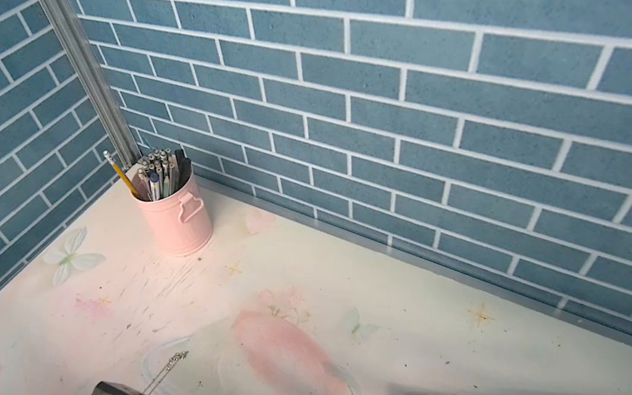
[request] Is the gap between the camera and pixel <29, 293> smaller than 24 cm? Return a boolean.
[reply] False
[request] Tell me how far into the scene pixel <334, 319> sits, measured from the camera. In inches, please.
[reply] 20.8 in.
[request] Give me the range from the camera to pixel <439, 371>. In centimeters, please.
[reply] 48.1 cm.
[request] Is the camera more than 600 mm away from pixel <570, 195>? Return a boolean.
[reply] False
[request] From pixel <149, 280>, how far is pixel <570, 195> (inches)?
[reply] 21.1 in.
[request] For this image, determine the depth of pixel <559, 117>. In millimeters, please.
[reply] 394 mm.
